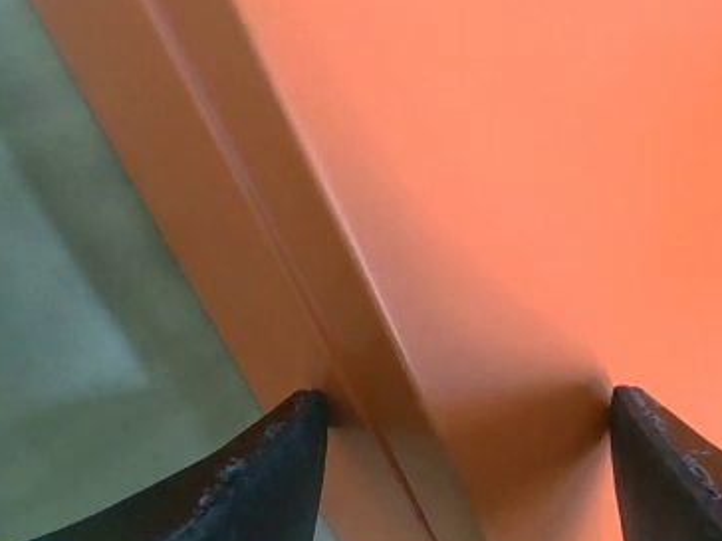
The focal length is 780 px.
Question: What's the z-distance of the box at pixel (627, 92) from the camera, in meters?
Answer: 0.150 m

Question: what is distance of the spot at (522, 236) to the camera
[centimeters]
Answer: 13.3 cm

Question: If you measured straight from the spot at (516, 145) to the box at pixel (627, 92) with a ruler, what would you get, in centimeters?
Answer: 3.4 cm

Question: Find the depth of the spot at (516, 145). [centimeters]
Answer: 13.4 cm

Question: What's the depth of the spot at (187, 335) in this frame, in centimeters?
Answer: 17.7 cm

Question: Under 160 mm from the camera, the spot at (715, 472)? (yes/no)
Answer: Yes

